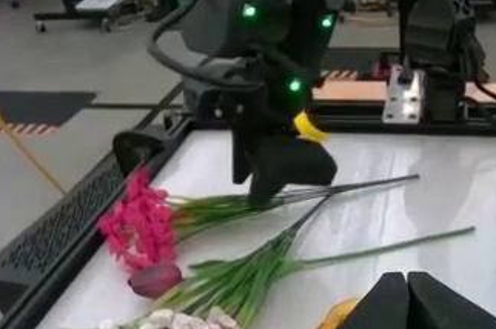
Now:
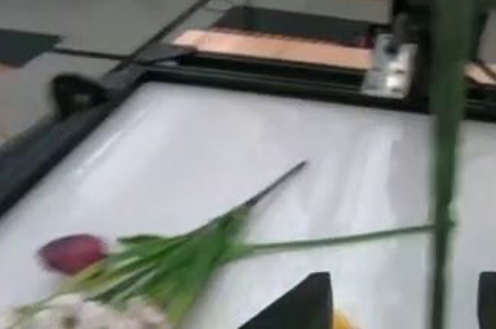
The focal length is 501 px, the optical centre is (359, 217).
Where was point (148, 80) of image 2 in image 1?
[193, 129]
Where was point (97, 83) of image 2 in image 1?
[155, 137]
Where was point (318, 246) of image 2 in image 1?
[356, 258]
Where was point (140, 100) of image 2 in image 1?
[189, 147]
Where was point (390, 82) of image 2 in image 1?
[406, 109]
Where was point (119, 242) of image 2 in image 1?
[191, 268]
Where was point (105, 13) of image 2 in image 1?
[133, 66]
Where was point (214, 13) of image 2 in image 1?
hidden
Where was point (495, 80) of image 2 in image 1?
out of view
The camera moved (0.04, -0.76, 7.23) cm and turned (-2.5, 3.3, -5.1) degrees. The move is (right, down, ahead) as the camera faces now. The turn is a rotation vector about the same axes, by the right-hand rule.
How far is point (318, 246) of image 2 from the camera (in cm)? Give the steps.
Match in image 1: (356, 258)
Lens distortion: small
Without the rotation = (356, 258) rotated by (2.5, -3.3, 5.1) degrees = (325, 234)
Disparity in y = 234 − 246 = -12 px
Pixels from centre = 234 − 217 = 17 px
Depth = (focal length × move down − pixels from centre × move ahead) / disparity = (501 × (-0.76) − 17 × 7.23) / (-12) = (-380.76 − 122.91) / (-12) = -503.67 / (-12) = 42.0 cm
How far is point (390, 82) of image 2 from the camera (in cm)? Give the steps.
Match in image 1: (406, 109)
Lens distortion: small
Without the rotation = (406, 109) rotated by (2.5, -3.3, 5.1) degrees = (388, 90)
Disparity in y = 90 − 82 = 8 px, too small to triangulate
Depth by eye ≈ 62.9 cm
